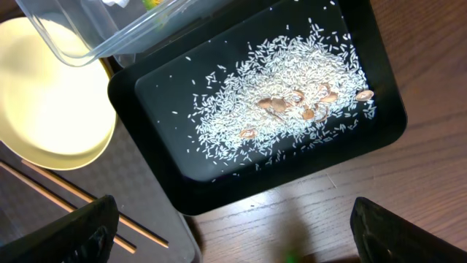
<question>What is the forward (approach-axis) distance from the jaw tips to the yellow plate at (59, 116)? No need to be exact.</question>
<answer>about 22 cm</answer>
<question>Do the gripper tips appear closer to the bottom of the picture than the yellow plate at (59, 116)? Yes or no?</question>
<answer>yes</answer>
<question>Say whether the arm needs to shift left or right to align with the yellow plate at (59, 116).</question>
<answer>left</answer>
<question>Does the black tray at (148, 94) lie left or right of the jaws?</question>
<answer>left</answer>
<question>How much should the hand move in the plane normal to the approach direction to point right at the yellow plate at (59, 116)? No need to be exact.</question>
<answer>left 23 cm and down 4 cm</answer>
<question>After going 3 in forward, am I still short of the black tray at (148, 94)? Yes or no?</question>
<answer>yes</answer>
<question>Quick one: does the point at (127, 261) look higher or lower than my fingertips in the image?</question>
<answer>lower</answer>
